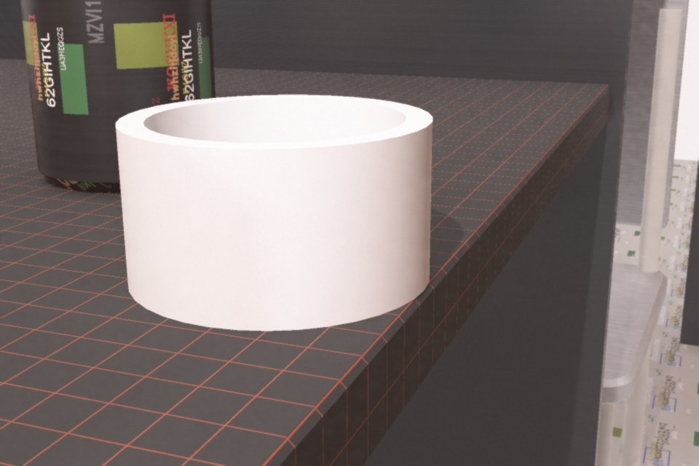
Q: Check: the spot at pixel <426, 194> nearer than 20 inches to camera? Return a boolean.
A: true
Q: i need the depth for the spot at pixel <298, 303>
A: 9.5 inches
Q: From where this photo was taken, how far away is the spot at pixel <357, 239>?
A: 9.6 inches
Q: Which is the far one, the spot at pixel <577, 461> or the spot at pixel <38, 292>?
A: the spot at pixel <577, 461>
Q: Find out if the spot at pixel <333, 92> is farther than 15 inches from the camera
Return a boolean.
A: true
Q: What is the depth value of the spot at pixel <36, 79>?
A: 14.9 inches
